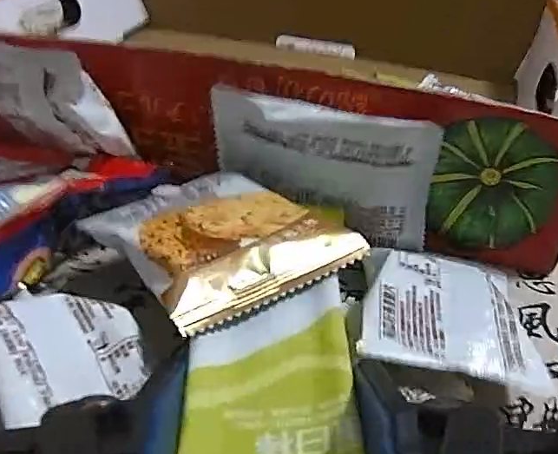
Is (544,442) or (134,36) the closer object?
(544,442)

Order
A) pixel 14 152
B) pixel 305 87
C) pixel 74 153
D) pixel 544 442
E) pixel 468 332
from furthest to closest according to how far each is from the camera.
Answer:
pixel 14 152 > pixel 74 153 > pixel 305 87 > pixel 468 332 > pixel 544 442

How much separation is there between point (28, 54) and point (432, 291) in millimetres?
169

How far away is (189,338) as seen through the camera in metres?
0.148

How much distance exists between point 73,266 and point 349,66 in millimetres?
280

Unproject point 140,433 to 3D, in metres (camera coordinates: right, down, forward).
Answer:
(-0.022, 0.032, 0.096)

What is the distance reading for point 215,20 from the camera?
47.3 centimetres

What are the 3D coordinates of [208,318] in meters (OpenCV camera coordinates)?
(-0.016, 0.021, 0.151)

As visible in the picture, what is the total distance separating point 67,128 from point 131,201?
44mm

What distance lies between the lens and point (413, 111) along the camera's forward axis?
0.747 ft

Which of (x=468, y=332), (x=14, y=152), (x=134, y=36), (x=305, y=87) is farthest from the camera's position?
(x=134, y=36)

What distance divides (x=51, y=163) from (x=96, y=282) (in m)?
0.073

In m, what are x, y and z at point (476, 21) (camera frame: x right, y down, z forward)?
(0.135, -0.140, 0.411)

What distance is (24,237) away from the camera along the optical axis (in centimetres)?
20.0

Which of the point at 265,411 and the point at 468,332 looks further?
the point at 468,332

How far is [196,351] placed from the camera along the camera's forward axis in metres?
0.144

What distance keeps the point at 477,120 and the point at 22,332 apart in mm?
166

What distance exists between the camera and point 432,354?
0.152 meters

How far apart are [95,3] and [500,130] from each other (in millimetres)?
322

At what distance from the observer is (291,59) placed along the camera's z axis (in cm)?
44.4

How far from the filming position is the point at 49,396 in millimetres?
148

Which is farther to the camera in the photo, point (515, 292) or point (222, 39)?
point (222, 39)

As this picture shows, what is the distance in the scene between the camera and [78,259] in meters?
0.222
